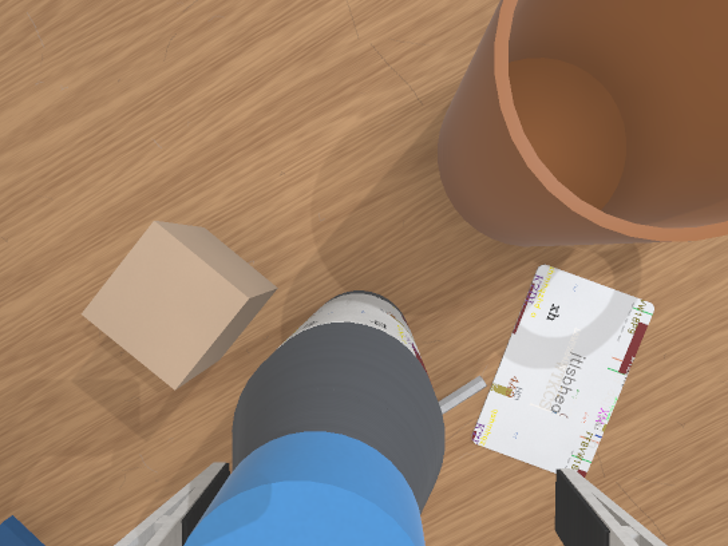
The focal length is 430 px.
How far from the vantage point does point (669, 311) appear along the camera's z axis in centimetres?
18.6

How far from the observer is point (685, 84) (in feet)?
0.465

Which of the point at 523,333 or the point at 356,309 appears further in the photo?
the point at 523,333

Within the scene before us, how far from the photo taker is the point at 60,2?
18.9cm

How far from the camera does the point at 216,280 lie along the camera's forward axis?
0.489 feet

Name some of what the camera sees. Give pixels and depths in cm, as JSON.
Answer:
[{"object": "mug", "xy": [629, 102], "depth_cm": 17.1}, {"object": "cube", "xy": [178, 300], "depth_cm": 15.0}, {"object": "card", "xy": [562, 371], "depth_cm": 18.8}, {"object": "bottle", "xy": [323, 482], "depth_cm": 4.7}]

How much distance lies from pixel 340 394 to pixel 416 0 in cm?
17.8

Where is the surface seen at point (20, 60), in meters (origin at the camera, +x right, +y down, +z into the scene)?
(-0.151, -0.093, 0.191)

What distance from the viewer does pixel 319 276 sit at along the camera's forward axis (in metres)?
0.191

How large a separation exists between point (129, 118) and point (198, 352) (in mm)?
114

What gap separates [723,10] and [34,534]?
33.3cm

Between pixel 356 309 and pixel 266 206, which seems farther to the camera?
pixel 266 206

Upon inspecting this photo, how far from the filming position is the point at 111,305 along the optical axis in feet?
0.495

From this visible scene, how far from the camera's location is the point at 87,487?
0.654 feet

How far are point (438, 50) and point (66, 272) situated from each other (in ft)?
0.631

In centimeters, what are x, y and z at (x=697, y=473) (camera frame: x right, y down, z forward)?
(15.0, 9.0, 18.9)

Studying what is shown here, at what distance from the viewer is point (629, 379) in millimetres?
188
